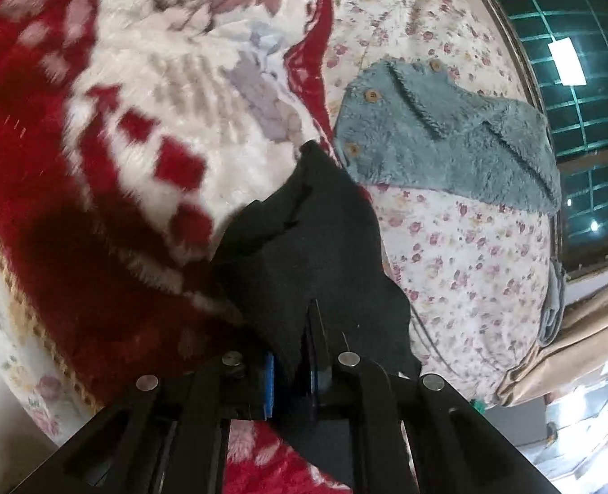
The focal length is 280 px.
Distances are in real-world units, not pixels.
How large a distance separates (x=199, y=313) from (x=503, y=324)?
0.923m

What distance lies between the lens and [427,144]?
48.9 centimetres

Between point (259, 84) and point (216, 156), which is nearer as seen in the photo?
point (216, 156)

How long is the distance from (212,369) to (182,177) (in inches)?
3.80

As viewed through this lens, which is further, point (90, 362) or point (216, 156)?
point (216, 156)

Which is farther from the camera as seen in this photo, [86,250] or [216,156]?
[216,156]

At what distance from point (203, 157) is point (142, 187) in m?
0.044

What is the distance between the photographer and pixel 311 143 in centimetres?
28.0

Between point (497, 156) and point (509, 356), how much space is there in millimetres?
705

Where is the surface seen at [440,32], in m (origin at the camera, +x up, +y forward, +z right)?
(0.481, 0.431, 0.321)

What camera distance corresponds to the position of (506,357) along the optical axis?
740mm

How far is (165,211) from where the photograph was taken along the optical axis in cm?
11.8

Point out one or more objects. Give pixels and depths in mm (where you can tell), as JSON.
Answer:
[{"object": "grey-blue fleece garment", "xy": [448, 139], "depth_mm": 504}, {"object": "black pants", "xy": [318, 243]}, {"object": "red-and-white blanket", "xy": [120, 135], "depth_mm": 102}, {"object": "white sheet", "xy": [462, 234], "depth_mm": 587}]

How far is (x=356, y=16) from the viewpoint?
415 millimetres

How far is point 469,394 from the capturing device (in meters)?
0.769

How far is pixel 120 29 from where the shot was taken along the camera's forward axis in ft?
0.331

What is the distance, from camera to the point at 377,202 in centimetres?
53.4

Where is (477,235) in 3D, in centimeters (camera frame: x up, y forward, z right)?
(2.6, 59.3, 43.2)
